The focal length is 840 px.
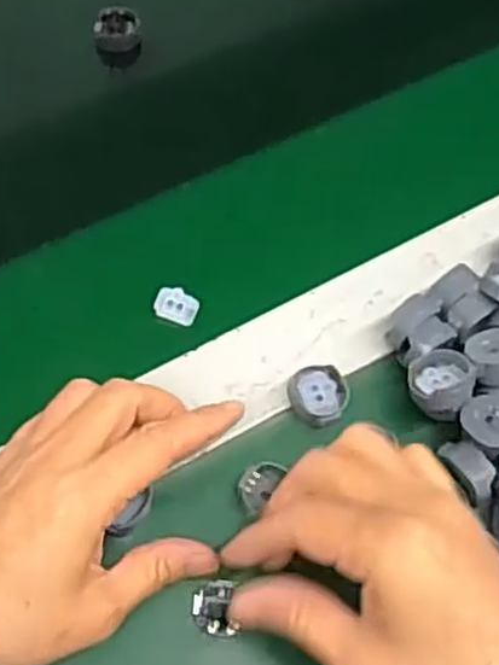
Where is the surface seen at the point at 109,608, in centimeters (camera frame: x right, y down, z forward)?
(-5.5, 10.8, 32.7)

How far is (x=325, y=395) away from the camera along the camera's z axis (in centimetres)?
40.5

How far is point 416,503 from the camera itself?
308 mm

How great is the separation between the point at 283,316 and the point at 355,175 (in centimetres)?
11.2

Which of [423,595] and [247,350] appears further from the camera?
[247,350]

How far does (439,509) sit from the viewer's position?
0.306m

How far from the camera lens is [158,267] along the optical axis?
0.441 m

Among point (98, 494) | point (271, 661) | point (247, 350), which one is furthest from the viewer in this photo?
point (247, 350)

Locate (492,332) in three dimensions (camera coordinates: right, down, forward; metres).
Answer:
(0.114, 0.000, 0.409)

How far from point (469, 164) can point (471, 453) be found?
0.195 meters

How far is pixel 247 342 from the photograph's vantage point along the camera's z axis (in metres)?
0.421

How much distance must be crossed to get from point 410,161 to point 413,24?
91.5 cm

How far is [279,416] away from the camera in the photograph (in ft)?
1.331

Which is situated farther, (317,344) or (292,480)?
(317,344)

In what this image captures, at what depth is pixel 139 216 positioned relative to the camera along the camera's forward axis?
0.444 m

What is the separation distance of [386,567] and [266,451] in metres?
0.118

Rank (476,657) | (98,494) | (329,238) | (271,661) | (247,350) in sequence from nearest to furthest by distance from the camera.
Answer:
(476,657), (98,494), (271,661), (247,350), (329,238)

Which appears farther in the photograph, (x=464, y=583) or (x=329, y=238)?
(x=329, y=238)

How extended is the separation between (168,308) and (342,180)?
0.135 meters

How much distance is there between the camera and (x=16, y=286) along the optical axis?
1.400 ft

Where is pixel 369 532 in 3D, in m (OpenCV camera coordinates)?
(0.041, 0.069, 0.296)

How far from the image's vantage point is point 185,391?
40.2cm
